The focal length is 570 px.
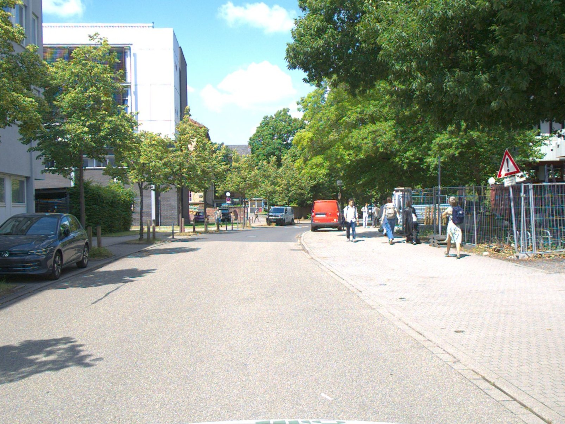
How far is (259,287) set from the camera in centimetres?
1107

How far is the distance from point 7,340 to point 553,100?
16934 mm

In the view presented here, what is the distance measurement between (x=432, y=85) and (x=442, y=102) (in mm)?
3440

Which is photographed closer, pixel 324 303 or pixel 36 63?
pixel 324 303

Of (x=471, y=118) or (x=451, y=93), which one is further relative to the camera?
(x=471, y=118)

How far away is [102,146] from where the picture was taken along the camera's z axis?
19.5m

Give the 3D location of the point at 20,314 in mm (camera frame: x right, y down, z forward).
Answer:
(-4043, 1511, 8727)

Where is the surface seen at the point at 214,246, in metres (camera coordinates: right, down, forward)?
(-2.80, 1.34, 23.34)

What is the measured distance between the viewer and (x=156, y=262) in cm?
1683

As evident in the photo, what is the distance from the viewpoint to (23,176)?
2642 centimetres

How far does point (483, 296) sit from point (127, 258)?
12605 millimetres

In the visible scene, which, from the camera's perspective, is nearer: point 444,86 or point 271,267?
point 271,267

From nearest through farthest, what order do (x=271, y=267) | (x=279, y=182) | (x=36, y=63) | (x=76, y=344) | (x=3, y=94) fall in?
(x=76, y=344) → (x=3, y=94) → (x=36, y=63) → (x=271, y=267) → (x=279, y=182)

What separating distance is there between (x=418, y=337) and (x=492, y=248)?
12.0 m

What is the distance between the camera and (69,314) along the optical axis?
27.9ft

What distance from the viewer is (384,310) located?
8705 millimetres

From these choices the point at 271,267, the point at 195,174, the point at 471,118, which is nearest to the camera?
the point at 271,267

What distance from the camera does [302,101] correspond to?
49.3 m

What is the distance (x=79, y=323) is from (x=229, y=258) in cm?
991

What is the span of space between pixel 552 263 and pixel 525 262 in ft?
2.09

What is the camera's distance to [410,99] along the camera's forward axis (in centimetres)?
1987

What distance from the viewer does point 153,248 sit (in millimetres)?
23603

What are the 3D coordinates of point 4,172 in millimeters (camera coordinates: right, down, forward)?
(-11973, -1592, 24251)
